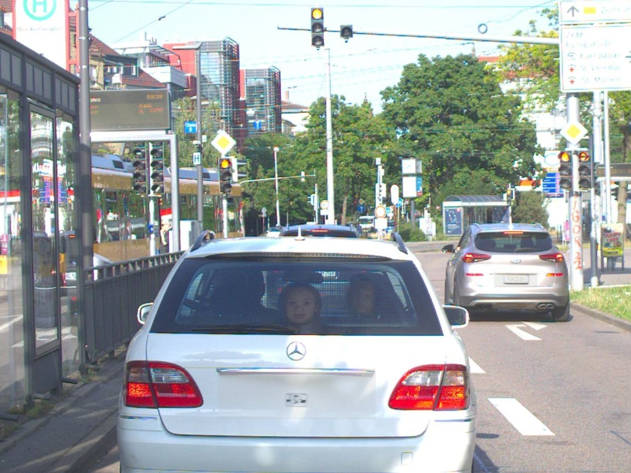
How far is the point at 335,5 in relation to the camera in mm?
38177

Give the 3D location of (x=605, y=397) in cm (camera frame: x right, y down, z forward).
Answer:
(266, 147, 1659)

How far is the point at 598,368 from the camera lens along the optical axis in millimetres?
20013

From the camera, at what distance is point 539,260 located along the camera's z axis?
29219mm

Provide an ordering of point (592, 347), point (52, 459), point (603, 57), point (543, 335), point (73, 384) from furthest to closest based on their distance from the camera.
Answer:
point (603, 57) > point (543, 335) > point (592, 347) > point (73, 384) > point (52, 459)

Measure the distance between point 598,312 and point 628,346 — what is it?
8746mm

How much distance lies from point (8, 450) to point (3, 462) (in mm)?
243

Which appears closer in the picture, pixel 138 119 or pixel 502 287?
pixel 138 119

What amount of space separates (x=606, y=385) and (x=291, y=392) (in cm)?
1010

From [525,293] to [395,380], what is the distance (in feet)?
70.0

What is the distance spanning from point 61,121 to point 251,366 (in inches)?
251

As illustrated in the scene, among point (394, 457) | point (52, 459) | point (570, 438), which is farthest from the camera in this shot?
point (570, 438)

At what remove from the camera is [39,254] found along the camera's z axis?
1289 cm

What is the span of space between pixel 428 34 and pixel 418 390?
99.8ft

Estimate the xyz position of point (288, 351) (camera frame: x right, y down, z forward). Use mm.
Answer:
(-123, 513, 8173)

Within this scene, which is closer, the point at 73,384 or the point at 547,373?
the point at 73,384

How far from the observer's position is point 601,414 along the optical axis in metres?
15.1

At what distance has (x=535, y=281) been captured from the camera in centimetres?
2923

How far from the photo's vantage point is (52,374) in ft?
43.6

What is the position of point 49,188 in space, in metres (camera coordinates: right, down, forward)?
(-1.95, -0.35, 13.36)

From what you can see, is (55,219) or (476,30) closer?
(55,219)

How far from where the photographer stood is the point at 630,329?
2786cm

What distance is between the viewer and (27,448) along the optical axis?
451 inches
